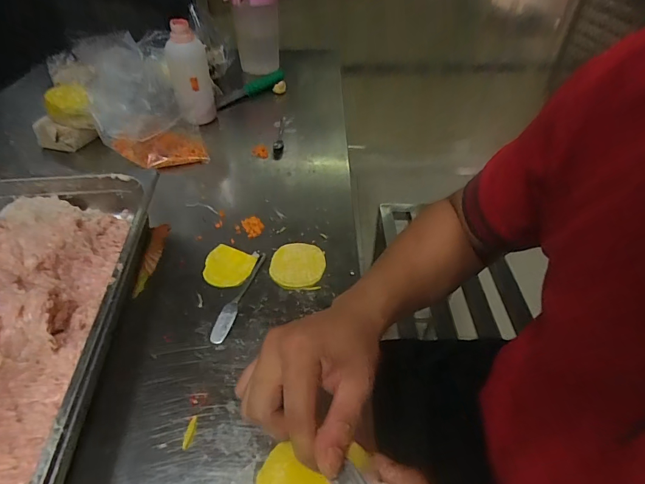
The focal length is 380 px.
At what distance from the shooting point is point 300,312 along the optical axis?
0.462 metres

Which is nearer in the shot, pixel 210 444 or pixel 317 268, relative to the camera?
pixel 210 444

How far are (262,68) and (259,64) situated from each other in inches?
1.14

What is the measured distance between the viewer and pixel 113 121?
653 millimetres

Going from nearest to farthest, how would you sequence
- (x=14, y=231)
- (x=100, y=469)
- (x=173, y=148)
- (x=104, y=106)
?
(x=100, y=469), (x=14, y=231), (x=104, y=106), (x=173, y=148)

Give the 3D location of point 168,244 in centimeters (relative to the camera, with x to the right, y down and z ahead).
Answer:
(-21.4, 0.4, 53.3)

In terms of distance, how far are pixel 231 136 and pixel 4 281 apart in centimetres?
69.5

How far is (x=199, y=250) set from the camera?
530mm

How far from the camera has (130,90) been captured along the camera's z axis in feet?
2.022

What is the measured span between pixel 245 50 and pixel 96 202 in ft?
2.345

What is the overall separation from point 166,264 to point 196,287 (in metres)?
0.062

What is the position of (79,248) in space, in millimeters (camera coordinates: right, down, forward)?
(-276, 8, 436)

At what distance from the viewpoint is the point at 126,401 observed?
373 mm

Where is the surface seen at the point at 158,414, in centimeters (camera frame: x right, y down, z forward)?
(-15.7, 16.5, 36.6)

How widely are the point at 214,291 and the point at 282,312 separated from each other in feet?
0.302

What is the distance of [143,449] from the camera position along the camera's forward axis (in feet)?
1.130

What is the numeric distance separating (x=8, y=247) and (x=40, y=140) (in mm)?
390

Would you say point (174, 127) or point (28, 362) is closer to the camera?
point (28, 362)

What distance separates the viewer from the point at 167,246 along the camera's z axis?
1.742 ft

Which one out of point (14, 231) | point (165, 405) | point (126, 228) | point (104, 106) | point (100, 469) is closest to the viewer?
point (100, 469)

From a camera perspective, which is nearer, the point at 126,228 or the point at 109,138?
the point at 126,228

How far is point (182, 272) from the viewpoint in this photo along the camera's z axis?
0.507 metres

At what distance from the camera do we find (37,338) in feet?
1.098
